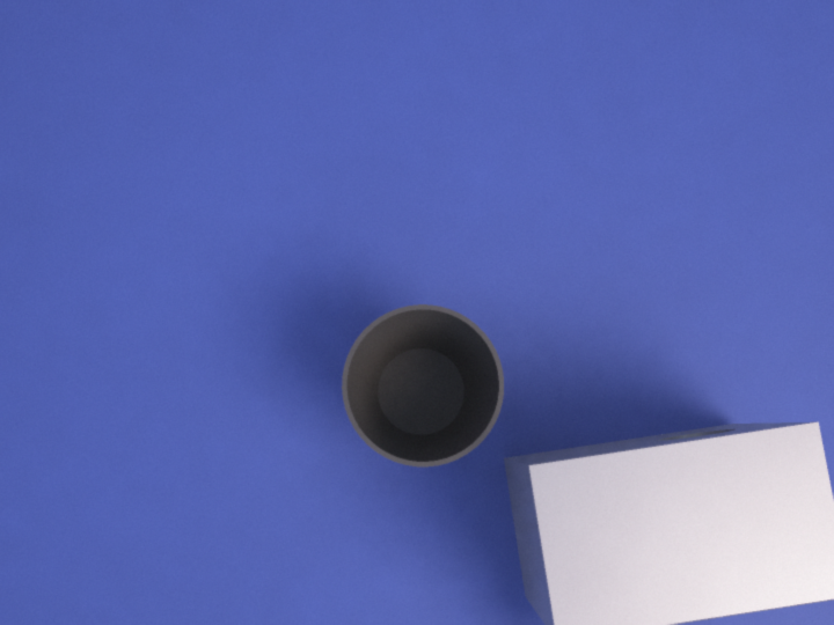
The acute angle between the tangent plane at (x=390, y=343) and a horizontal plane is 79 degrees.
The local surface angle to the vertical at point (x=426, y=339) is 12 degrees.
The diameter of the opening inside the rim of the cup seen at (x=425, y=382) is 5.2 centimeters.
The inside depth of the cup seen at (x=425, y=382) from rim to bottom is 5.9 centimeters.
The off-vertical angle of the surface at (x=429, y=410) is 90 degrees.
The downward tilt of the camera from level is 83 degrees.
